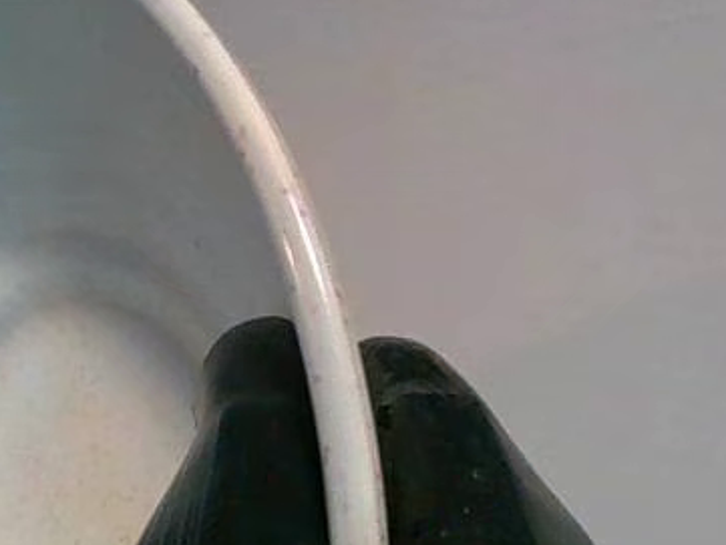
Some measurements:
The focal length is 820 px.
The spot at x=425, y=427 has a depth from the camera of 7 cm.
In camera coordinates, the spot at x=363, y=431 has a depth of 6 cm.
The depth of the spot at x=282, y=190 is 7 cm.
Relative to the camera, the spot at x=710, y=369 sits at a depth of 20 cm.
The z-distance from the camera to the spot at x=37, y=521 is 14 cm.
